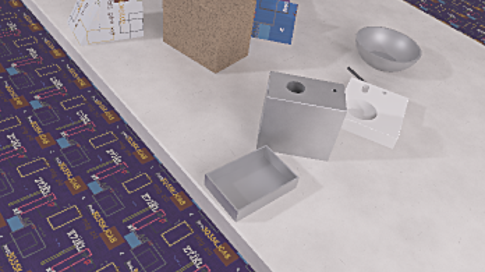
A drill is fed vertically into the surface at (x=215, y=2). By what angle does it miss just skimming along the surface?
89°
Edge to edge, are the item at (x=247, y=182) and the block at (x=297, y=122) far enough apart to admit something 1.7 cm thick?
no
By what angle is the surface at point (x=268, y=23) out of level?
45°
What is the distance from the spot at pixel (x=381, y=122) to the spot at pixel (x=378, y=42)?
20.5 cm
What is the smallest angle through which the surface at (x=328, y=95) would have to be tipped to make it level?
1°
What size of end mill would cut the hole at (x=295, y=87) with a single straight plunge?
2.0 cm
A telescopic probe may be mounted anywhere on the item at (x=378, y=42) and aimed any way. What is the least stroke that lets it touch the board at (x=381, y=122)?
4.7 cm
